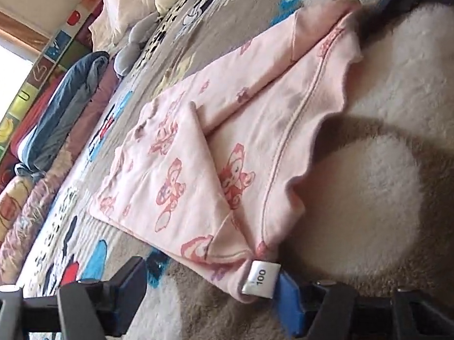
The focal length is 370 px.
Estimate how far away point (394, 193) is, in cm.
11.4
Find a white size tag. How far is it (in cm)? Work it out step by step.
Location: (261, 280)
Endpoints: (256, 296), (265, 261)
Size in the image = √((265 - 256)² + (296 - 261)²) = 36 px
Real size ≈ 1.3 cm
Distance = focal length · real size / size in the image = 370 · 1.3 / 36 = 13.4 cm
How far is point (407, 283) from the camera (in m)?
0.095
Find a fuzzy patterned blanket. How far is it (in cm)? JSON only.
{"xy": [450, 100], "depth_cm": 10.9}
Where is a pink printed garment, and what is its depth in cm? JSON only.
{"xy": [204, 144], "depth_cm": 21.9}
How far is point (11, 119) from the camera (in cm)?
163.5
